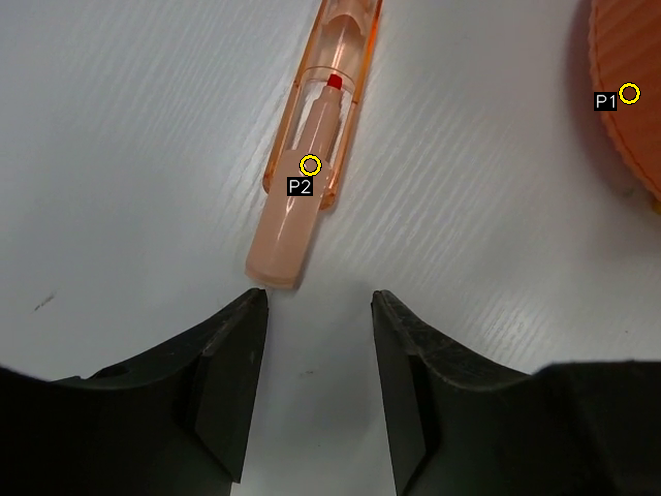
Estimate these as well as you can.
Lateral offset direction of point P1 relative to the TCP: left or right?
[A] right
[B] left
A
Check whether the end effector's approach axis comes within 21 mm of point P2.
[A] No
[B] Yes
A
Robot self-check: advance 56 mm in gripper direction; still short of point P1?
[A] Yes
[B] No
B
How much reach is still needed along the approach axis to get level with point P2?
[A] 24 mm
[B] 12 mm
A
